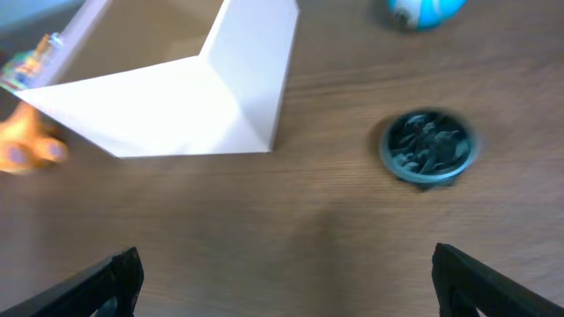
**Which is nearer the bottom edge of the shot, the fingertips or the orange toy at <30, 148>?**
the fingertips

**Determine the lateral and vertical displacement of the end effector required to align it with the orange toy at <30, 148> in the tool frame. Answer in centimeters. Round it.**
29 centimeters to the left, 5 centimeters down

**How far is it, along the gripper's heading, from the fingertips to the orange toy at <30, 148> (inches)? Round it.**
approx. 9 inches

